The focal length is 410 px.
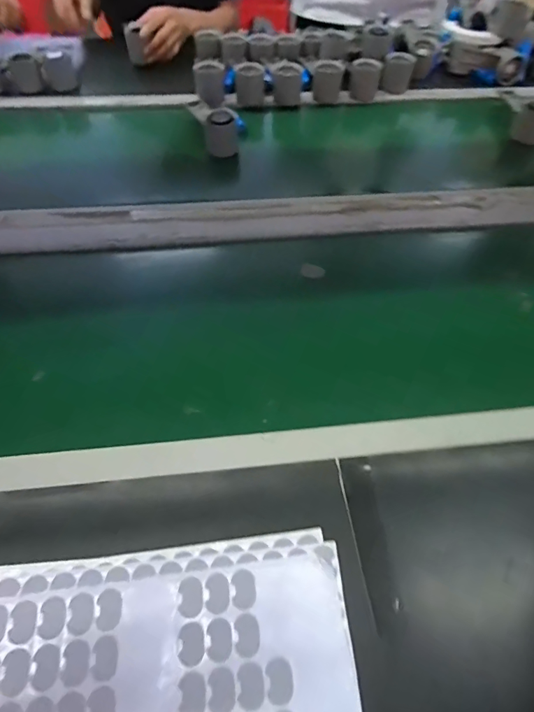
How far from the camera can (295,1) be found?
114.7 centimetres

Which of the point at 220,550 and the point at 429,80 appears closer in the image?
the point at 220,550

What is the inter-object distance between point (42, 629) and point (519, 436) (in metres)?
0.472

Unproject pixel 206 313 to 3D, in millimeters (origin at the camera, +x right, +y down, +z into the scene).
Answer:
(-109, -76, 745)

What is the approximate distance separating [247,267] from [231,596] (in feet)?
1.752

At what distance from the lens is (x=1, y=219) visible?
0.604 m

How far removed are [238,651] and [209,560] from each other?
70 mm

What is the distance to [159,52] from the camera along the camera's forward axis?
889 mm

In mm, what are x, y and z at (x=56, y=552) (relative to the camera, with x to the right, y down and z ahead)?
(-186, 173, 364)

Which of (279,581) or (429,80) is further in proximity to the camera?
(429,80)

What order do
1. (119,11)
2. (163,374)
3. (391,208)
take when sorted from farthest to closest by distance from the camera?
(119,11) > (163,374) > (391,208)

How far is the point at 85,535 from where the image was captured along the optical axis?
369 mm

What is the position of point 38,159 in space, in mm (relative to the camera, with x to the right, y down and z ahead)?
(-550, -471, 989)

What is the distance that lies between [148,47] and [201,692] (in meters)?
1.100

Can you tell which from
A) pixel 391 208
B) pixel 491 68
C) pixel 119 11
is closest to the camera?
pixel 391 208

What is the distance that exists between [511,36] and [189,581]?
129.7 cm

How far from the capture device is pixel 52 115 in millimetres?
921

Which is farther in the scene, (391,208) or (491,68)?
(491,68)

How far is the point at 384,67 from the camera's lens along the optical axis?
0.878 meters

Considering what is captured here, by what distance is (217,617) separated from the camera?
0.336m

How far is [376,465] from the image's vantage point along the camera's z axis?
1.333 feet

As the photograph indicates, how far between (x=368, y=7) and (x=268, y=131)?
0.485 metres

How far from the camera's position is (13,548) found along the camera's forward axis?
1.196 ft
